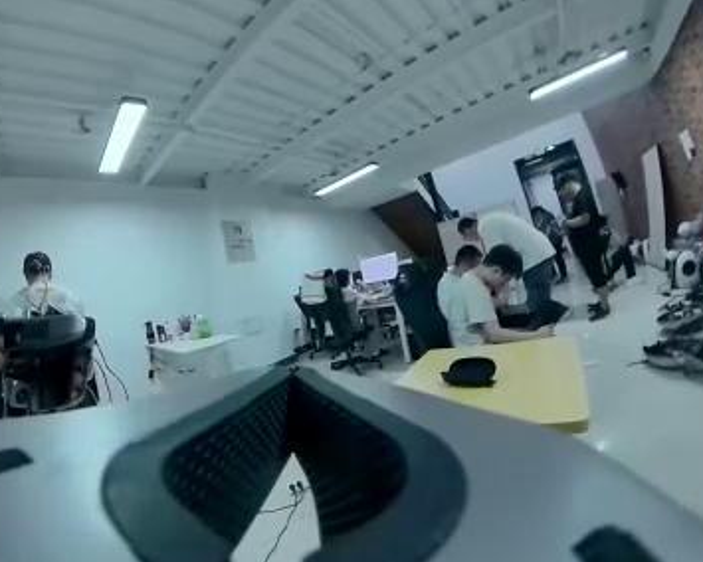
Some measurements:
farthest of the surface at (210, 345) and the case at (470, 371): the surface at (210, 345)
farthest of the surface at (393, 274) and the surface at (303, 121): the surface at (393, 274)
farthest of the surface at (173, 242) and the surface at (137, 374): the surface at (173, 242)
